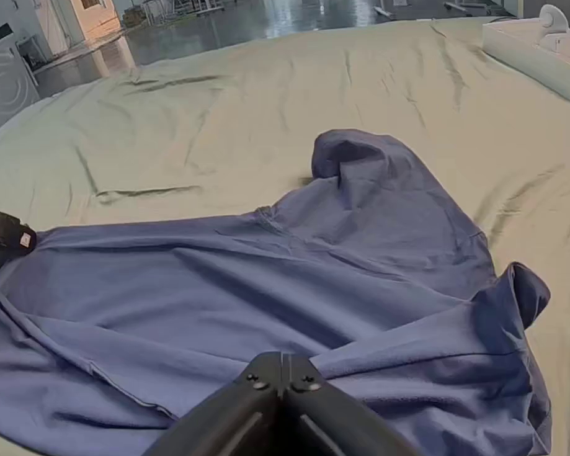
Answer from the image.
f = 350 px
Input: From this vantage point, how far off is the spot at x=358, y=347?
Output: approximately 9.3in
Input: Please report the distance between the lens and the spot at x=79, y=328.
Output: approximately 11.7in
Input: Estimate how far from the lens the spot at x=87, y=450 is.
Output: approximately 8.6in
